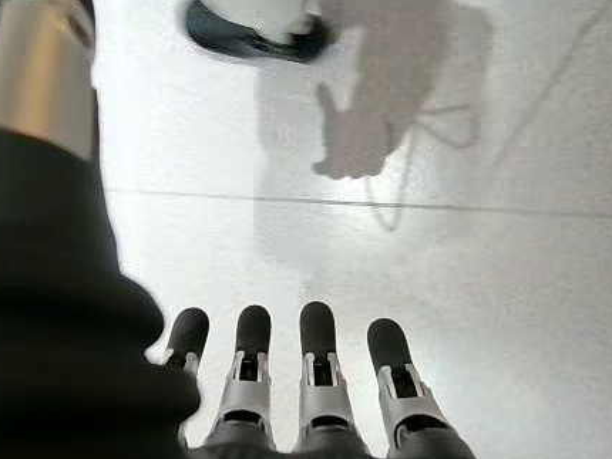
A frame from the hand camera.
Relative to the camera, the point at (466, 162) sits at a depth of 24.5 in.
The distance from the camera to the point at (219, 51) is 24.2 in.
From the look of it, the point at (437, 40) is 23.5 in from the camera.
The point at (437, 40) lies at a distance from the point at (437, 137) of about 4.7 in.
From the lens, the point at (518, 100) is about 24.4 in away.
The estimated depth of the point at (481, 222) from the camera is 25.1 in.
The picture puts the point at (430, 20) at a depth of 23.4 in.
